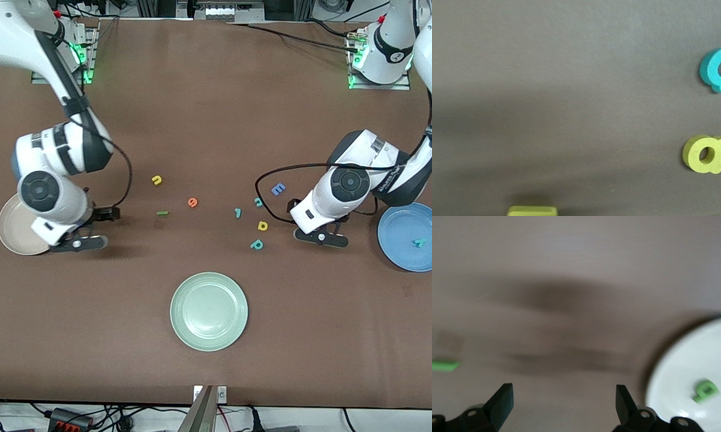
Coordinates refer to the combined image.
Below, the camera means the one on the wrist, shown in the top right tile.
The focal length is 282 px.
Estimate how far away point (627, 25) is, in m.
0.17
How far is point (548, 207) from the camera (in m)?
0.20
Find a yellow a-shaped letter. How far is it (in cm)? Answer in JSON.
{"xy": [705, 154], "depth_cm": 18.8}
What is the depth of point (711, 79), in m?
0.17
